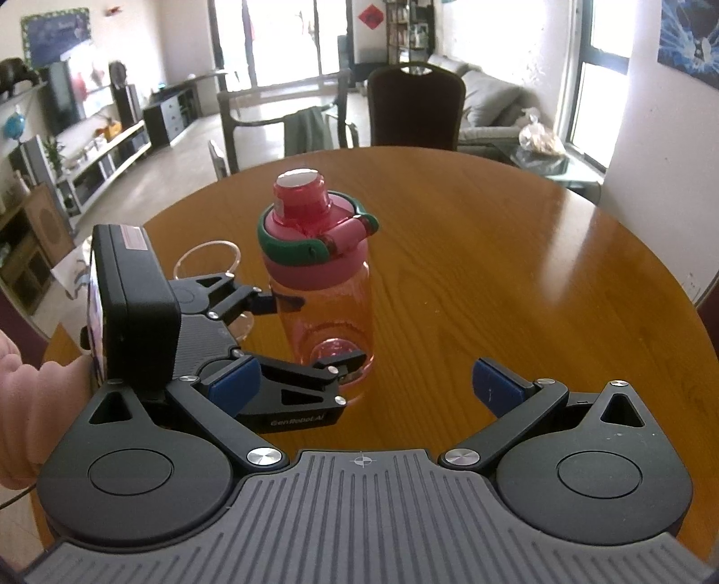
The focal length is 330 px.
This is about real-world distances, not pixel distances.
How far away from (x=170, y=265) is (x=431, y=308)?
0.389 metres

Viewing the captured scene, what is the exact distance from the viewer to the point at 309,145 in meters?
1.031

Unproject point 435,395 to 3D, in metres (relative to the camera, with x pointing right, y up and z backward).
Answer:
(0.063, -0.096, -0.293)

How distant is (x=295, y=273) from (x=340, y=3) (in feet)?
16.306

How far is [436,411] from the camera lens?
0.281 metres

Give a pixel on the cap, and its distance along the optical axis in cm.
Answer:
(310, 234), 18.1 cm

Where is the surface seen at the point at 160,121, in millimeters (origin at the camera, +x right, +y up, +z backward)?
(-2536, 2079, -3150)

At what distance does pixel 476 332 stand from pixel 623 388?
0.906ft

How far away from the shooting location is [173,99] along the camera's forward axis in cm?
331.1

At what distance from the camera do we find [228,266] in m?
0.444

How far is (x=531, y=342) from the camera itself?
13.12 inches

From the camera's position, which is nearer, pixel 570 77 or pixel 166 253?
pixel 166 253

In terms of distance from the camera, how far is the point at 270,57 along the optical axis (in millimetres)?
3647

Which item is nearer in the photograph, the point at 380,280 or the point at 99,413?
the point at 99,413

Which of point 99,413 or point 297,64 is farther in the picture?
point 297,64

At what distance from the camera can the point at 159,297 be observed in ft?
0.359

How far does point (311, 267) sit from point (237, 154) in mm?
1031

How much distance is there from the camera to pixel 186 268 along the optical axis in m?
0.444
